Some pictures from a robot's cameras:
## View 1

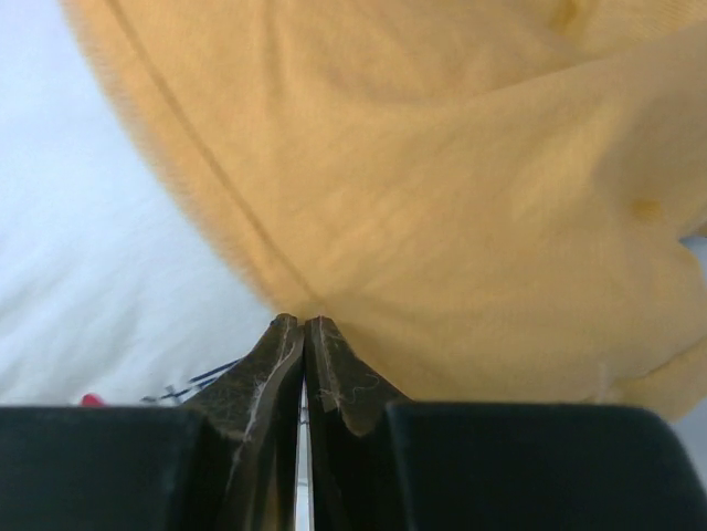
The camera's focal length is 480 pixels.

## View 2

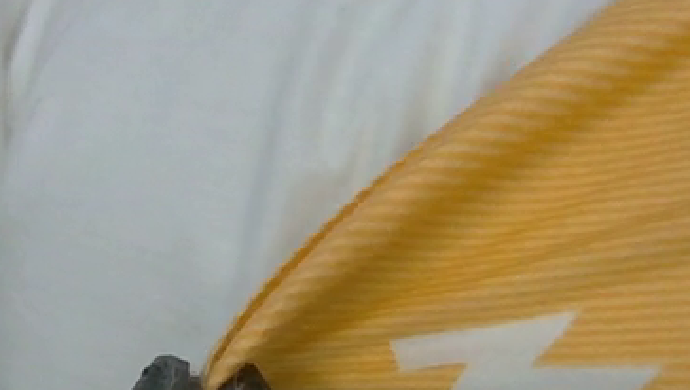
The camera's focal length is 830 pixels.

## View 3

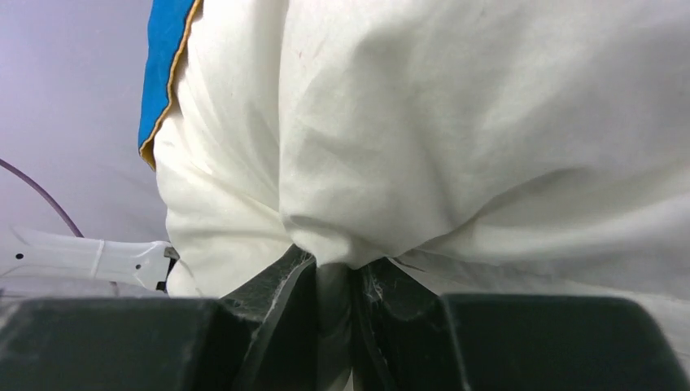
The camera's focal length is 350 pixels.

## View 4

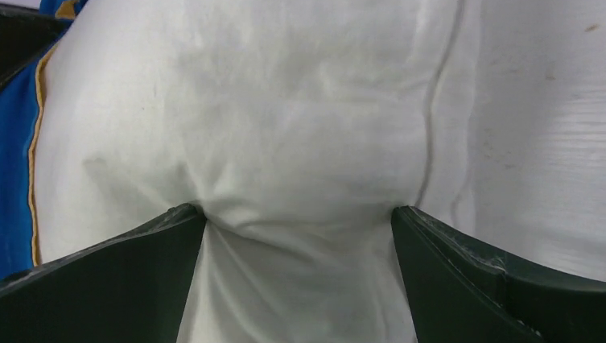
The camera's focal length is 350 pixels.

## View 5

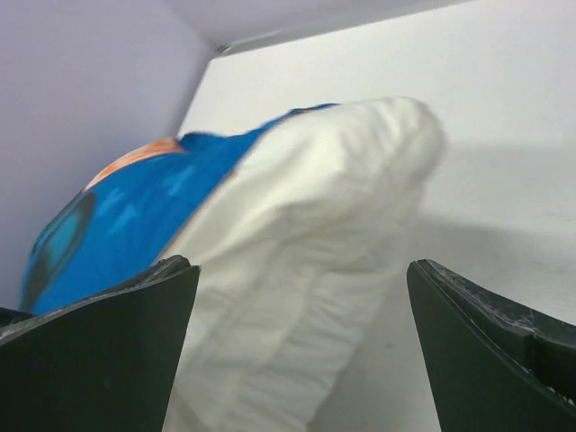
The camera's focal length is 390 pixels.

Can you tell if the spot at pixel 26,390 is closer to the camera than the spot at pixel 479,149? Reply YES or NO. YES
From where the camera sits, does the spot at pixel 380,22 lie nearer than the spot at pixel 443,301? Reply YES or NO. NO
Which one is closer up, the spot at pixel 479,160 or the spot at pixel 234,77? The spot at pixel 479,160
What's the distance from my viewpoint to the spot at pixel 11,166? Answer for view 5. 68.0 centimetres
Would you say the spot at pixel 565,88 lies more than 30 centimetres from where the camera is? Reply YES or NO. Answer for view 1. NO
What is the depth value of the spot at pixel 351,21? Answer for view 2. 20.2 centimetres
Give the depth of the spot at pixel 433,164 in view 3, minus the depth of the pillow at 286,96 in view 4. -4.0 centimetres
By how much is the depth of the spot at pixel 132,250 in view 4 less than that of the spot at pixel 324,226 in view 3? 2.0 centimetres
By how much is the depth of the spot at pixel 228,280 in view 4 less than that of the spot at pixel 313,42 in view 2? 5.6 centimetres
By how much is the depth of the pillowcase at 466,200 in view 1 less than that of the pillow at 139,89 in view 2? 4.8 centimetres
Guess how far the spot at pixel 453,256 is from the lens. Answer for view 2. 16.6 centimetres
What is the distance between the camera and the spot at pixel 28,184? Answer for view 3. 63.9 centimetres
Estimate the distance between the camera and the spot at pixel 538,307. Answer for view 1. 17.2 centimetres
